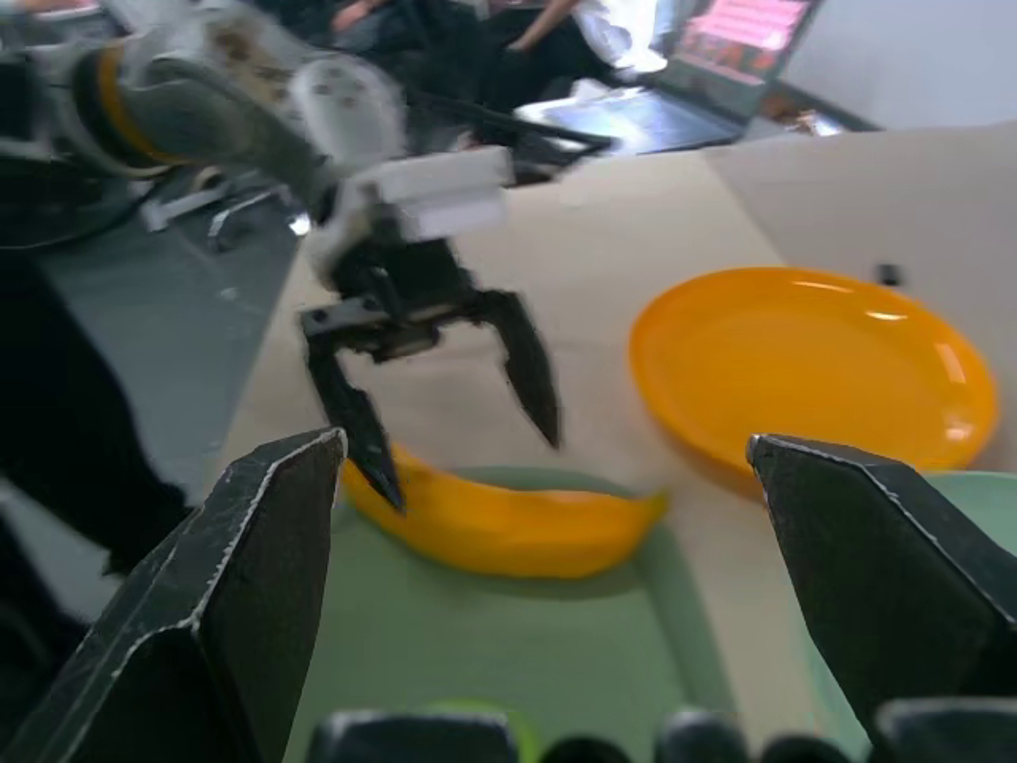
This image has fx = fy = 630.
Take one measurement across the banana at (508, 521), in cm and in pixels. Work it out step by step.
Actual span ≈ 13.7 cm
Endpoints: (348, 494), (637, 544)
Apparent span = √((637 − 348)² + (544 − 494)²) = 293 px
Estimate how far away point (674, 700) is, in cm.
23.5
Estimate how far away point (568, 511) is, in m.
0.271
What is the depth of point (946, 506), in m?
0.069
